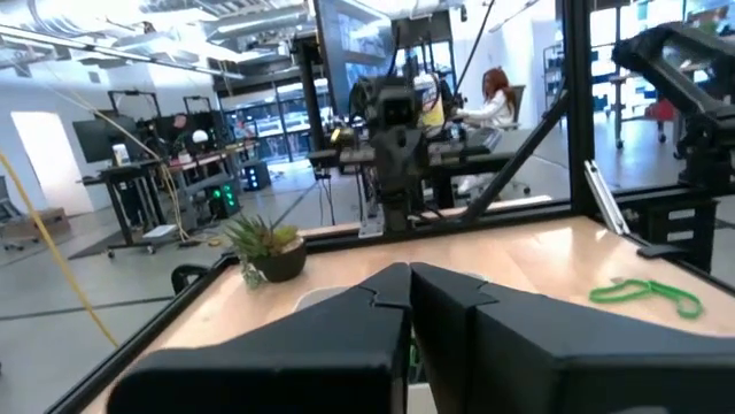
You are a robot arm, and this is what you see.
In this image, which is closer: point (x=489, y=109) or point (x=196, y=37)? Point (x=489, y=109)
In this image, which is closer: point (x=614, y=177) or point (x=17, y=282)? Point (x=614, y=177)
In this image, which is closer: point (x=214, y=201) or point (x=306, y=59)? Point (x=306, y=59)
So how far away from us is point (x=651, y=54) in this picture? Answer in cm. Around 73 centimeters
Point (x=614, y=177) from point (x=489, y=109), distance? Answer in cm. Around 122 centimeters
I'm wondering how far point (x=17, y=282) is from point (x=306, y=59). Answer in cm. Around 434 centimeters
